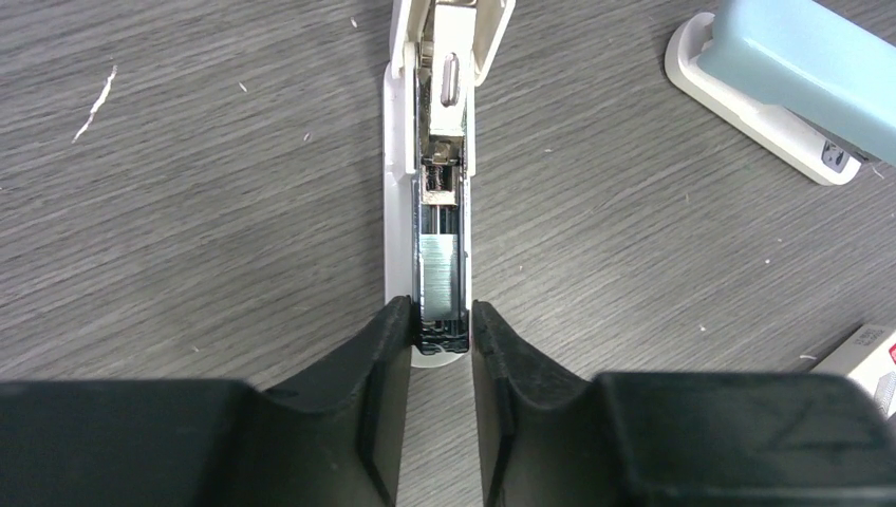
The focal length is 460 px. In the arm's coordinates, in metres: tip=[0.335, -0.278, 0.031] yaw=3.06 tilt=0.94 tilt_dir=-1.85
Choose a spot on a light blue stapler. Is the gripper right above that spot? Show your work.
Light blue stapler: pixel (788, 71)
Going straight down, the gripper lands at: (440, 311)
Error right in the picture ~ 0.114 m
Error up in the picture ~ 0.081 m
Picture right, in the arm's axes = (cos(yaw), sin(yaw)) = (cos(3.06), sin(3.06)) = (-0.997, 0.082)
Picture up, in the arm's axes = (-sin(yaw), cos(yaw)) = (-0.082, -0.997)
Move = error right * picture right + error up * picture up = 0.114 * (-0.997, 0.082) + 0.081 * (-0.082, -0.997) = (-0.120, -0.071) m
Goal = tip + move = (0.335, -0.278) + (-0.120, -0.071) = (0.215, -0.349) m
Length of the move = sqrt((-0.120)**2 + (-0.071)**2) = 0.139 m
Lined up (within 0.02 m)? 0.139 >= 0.02, so no
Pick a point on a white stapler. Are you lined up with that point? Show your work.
White stapler: pixel (446, 31)
Going straight down, the gripper lands at: (440, 311)
Error right in the picture ~ -0.006 m
Error up in the picture ~ 0.078 m
Picture right, in the arm's axes = (cos(yaw), sin(yaw)) = (cos(3.06), sin(3.06)) = (-0.997, 0.082)
Picture up, in the arm's axes = (-sin(yaw), cos(yaw)) = (-0.082, -0.997)
Move = error right * picture right + error up * picture up = -0.006 * (-0.997, 0.082) + 0.078 * (-0.082, -0.997) = (0.000, -0.078) m
Goal = tip + move = (0.335, -0.278) + (0.000, -0.078) = (0.335, -0.356) m
Length of the move = sqrt(0.000**2 + (-0.078)**2) = 0.078 m
Lined up (within 0.02 m)? 0.078 >= 0.02, so no
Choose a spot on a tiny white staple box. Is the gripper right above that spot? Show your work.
Tiny white staple box: pixel (863, 358)
Going straight down, the gripper lands at: (440, 311)
Error right in the picture ~ 0.191 m
Error up in the picture ~ -0.026 m
Picture right, in the arm's axes = (cos(yaw), sin(yaw)) = (cos(3.06), sin(3.06)) = (-0.997, 0.082)
Picture up, in the arm's axes = (-sin(yaw), cos(yaw)) = (-0.082, -0.997)
Move = error right * picture right + error up * picture up = 0.191 * (-0.997, 0.082) + (-0.026) * (-0.082, -0.997) = (-0.188, 0.042) m
Goal = tip + move = (0.335, -0.278) + (-0.188, 0.042) = (0.147, -0.236) m
Length of the move = sqrt((-0.188)**2 + 0.042**2) = 0.193 m
Lined up (within 0.02 m)? 0.193 >= 0.02, so no
